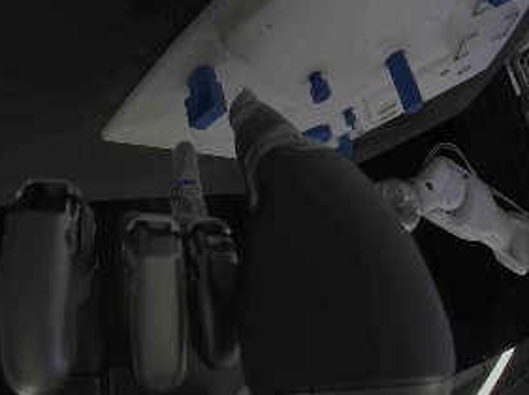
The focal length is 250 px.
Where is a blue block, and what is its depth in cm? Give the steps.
Position in the image: (206, 104)
Endpoints: (185, 102), (222, 93)
Size in pixels = √((222 − 185)² + (102 − 93)²) = 38 px
True size ≈ 2.2 cm
Depth = focal length × true size / size in pixels = 250 × 2.2 / 38 = 14.5 cm
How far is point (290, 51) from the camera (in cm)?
13.0
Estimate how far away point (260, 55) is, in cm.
12.6
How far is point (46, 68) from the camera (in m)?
0.103
